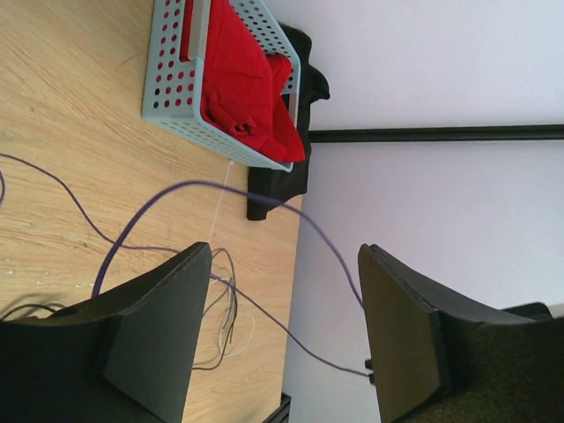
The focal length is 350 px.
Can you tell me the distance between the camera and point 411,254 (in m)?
0.888

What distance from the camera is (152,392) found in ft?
0.281

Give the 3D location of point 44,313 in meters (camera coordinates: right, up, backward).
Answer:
(-0.203, -0.086, -0.291)

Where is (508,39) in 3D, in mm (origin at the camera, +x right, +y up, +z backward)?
(373, 287, -565)

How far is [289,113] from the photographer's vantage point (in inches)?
24.22

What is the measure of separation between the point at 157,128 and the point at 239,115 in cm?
10.3

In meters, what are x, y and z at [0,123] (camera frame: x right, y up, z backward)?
(-0.209, 0.066, -0.253)

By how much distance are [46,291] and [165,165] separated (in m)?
0.191

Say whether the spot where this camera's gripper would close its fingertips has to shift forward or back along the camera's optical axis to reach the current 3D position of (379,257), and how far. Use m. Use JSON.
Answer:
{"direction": "back", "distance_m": 0.030}

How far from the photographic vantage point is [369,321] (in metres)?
0.127

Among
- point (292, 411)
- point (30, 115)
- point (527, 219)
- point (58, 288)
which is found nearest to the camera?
point (30, 115)

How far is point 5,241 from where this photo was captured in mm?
261

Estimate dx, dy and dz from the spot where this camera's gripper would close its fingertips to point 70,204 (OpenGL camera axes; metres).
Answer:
(-0.185, 0.026, -0.159)

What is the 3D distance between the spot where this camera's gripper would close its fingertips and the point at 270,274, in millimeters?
624

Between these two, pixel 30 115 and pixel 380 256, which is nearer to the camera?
pixel 380 256

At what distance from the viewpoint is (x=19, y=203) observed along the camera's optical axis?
0.268m

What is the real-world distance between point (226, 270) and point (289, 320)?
0.447 meters

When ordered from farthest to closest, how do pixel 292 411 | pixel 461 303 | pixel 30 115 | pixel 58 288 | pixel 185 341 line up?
pixel 292 411
pixel 58 288
pixel 30 115
pixel 185 341
pixel 461 303

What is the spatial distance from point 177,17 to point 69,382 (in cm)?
40.3

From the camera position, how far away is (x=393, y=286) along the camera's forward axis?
0.098 metres

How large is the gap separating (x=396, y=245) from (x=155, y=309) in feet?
2.901

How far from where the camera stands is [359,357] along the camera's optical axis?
0.885 meters

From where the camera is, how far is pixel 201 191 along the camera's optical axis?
0.500 meters

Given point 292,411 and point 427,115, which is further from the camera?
point 292,411

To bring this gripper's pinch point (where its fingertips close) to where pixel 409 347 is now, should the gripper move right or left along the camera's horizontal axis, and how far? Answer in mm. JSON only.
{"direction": "right", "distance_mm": 38}

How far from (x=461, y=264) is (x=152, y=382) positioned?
0.899 m
